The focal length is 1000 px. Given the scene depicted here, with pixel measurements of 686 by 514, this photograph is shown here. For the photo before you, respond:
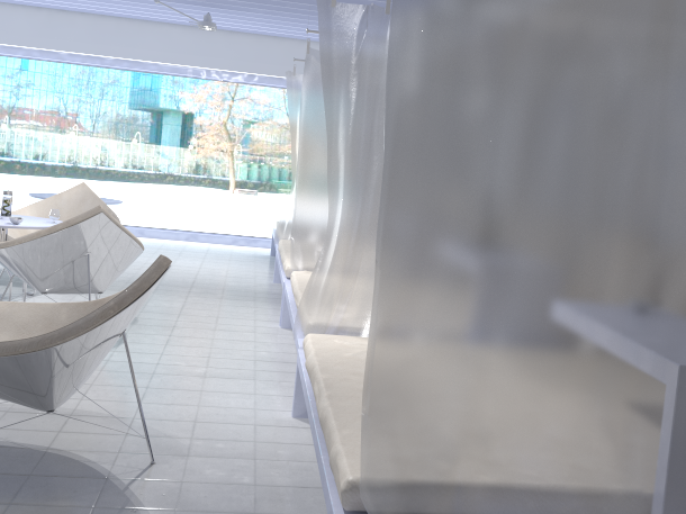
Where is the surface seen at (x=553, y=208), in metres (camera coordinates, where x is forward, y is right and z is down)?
(2.30, 0.49, -0.11)

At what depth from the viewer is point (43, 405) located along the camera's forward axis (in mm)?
3477

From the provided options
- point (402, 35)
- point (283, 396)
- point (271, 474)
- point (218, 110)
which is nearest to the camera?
point (402, 35)

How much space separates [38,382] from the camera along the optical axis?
11.1 ft

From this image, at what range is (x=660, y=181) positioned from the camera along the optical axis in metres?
2.32

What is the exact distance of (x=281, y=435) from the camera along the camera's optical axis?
4.21 metres

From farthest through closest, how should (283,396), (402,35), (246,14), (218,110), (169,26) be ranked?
1. (218,110)
2. (169,26)
3. (246,14)
4. (283,396)
5. (402,35)

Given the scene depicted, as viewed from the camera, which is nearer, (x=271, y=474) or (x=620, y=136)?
(x=620, y=136)

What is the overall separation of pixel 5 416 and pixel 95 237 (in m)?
1.80

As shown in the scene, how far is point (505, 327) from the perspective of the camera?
2.30 meters

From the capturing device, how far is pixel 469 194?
7.46 feet

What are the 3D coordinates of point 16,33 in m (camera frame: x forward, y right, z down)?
(11.20, -3.57, -2.46)

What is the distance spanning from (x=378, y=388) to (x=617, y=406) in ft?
1.92

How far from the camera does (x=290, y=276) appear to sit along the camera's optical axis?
6.53 metres

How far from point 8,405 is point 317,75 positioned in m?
3.13

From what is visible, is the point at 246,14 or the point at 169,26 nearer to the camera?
the point at 246,14

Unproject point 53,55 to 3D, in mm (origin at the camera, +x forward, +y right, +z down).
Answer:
(11400, -3229, -2260)

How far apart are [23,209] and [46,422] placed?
4034 mm

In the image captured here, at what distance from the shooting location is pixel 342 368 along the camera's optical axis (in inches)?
146

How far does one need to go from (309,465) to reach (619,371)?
1748mm

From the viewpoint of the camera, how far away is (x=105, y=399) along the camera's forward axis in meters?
4.54

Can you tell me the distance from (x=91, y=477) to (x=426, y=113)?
6.49 feet
